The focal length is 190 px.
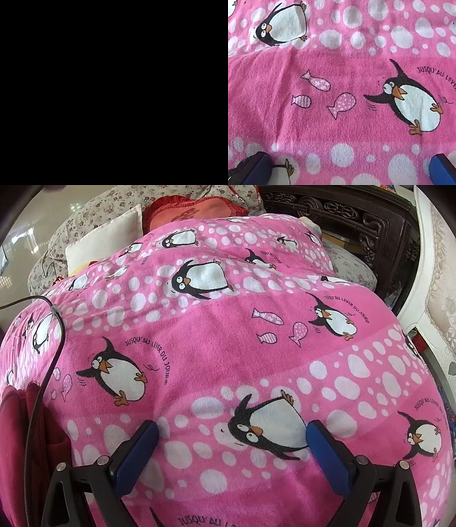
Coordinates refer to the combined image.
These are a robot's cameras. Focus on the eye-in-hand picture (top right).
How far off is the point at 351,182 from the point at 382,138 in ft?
0.102

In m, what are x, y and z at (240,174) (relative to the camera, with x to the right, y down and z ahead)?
(-0.050, 0.039, 0.076)

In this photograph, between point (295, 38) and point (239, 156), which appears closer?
point (239, 156)

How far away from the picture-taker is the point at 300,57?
139 millimetres

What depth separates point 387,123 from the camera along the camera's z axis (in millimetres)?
111

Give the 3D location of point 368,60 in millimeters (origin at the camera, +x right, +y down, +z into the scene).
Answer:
(20, -25, 141)

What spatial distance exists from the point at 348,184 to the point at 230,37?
181 millimetres

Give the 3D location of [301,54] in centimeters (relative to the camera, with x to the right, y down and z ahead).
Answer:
(-3.1, -3.0, 14.1)

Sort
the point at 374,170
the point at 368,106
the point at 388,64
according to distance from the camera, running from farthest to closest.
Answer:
the point at 388,64 → the point at 368,106 → the point at 374,170

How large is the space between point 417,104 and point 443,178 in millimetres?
54

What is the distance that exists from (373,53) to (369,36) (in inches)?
0.68

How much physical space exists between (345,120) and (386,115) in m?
0.025

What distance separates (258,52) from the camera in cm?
14.5

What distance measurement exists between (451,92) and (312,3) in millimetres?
137

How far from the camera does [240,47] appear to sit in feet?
0.515

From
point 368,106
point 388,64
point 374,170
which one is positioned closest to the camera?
point 374,170

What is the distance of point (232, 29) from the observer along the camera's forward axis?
0.564 ft

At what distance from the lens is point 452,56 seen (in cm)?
13.7

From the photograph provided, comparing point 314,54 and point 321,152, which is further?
point 314,54

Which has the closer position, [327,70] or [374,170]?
[374,170]

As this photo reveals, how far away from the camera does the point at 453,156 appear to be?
95 mm

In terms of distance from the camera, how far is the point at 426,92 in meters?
0.124

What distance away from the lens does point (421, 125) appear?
11.0cm
